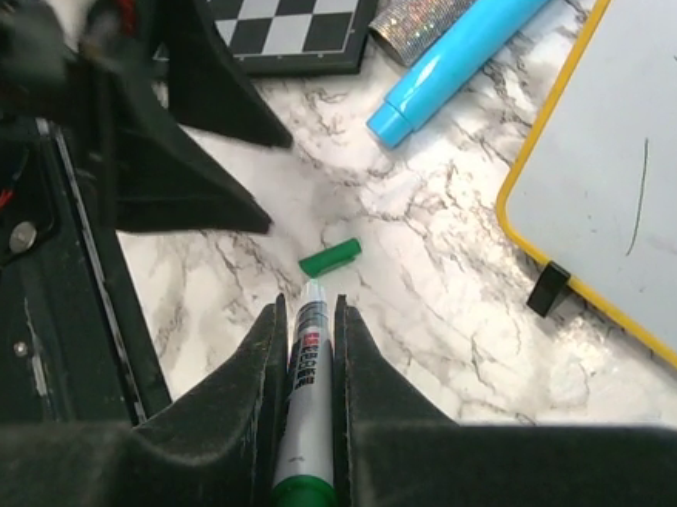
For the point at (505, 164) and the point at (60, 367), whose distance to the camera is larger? The point at (60, 367).
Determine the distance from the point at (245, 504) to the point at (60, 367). ~446 millimeters.
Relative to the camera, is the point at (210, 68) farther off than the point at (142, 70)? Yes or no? Yes.
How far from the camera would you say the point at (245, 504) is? ~74 millimeters.
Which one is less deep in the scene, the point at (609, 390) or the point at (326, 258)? The point at (609, 390).
